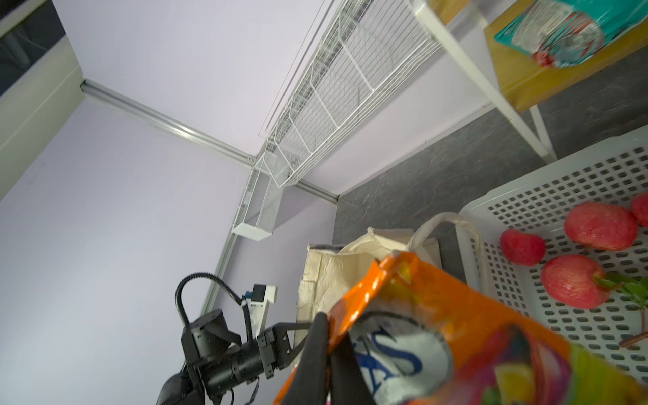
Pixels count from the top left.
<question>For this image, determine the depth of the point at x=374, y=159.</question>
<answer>Approximately 0.802 metres.</answer>
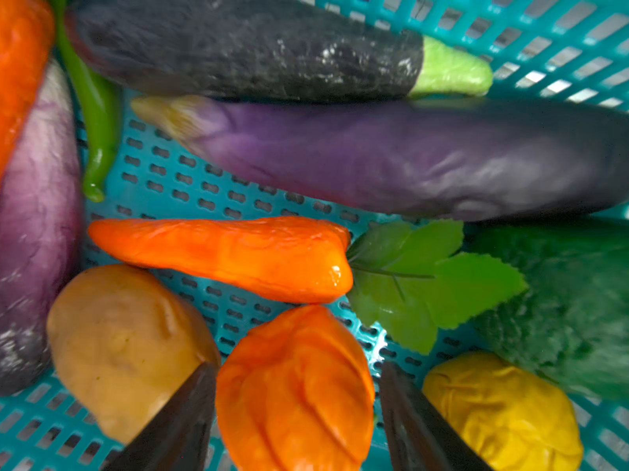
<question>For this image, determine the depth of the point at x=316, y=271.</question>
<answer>Approximately 0.106 metres.</answer>
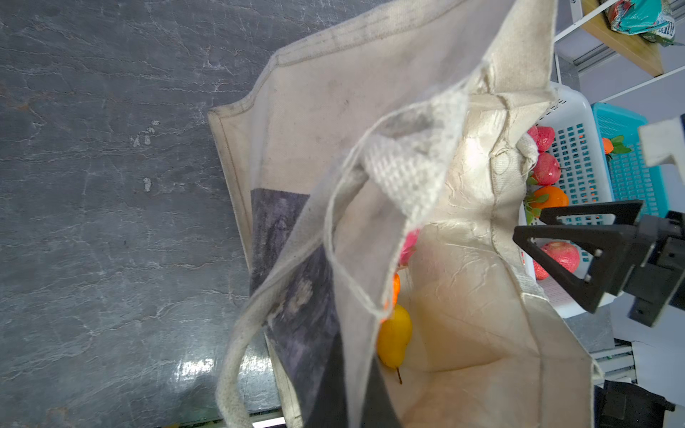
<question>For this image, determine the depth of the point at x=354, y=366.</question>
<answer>Approximately 0.066 metres.</answer>
